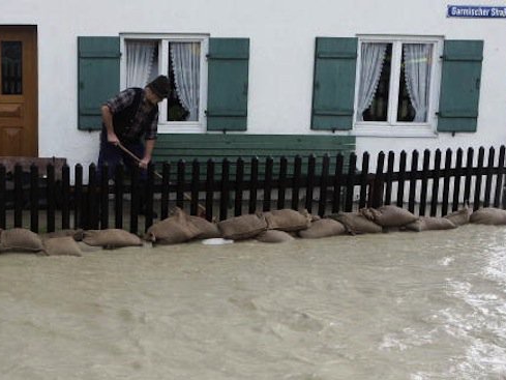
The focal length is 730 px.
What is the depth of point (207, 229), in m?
7.477
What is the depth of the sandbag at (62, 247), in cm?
687.3
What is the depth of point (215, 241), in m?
7.469
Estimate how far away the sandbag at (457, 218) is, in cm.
843.8
